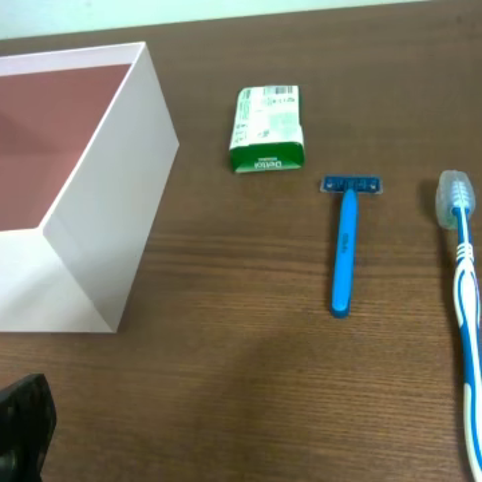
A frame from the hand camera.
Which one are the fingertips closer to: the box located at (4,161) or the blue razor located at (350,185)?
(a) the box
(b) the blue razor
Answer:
b
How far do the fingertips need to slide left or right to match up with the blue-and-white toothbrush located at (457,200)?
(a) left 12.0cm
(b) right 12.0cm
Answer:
b
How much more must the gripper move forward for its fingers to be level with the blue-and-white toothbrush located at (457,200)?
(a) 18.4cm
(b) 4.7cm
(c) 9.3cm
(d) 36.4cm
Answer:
a
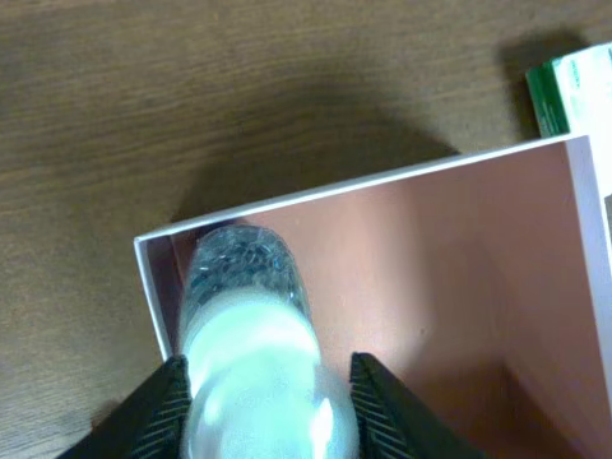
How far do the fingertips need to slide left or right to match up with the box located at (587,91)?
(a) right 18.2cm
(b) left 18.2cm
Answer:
a
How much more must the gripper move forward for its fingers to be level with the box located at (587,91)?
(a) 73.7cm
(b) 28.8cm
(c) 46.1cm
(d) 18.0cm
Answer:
d
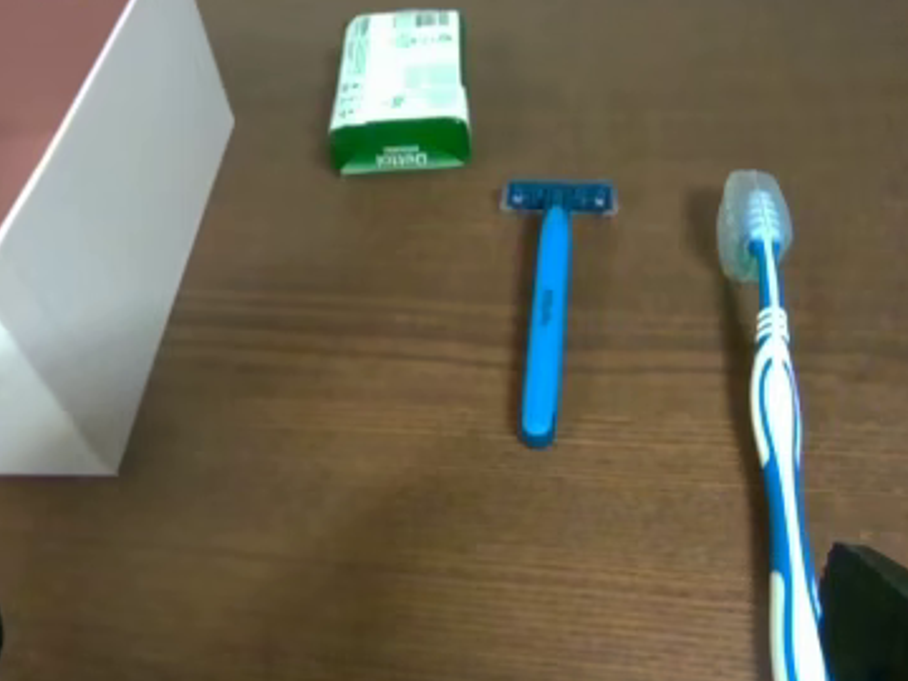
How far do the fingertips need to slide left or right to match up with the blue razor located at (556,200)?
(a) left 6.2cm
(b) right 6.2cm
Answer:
b
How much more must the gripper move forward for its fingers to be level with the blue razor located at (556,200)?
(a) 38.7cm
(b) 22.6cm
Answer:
b
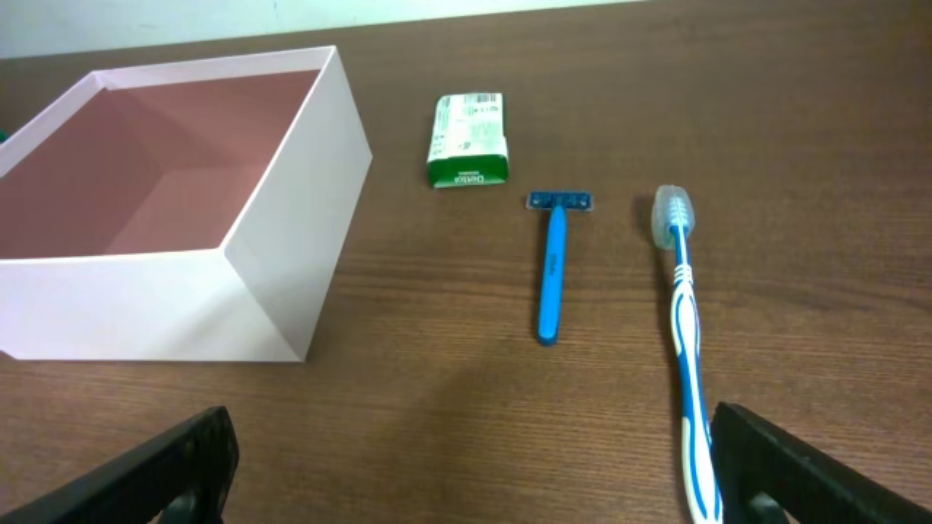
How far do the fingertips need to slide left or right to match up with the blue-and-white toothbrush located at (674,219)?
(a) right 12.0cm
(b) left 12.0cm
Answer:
a
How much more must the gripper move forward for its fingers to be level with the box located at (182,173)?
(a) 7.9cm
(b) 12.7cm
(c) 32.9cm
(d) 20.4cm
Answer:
c
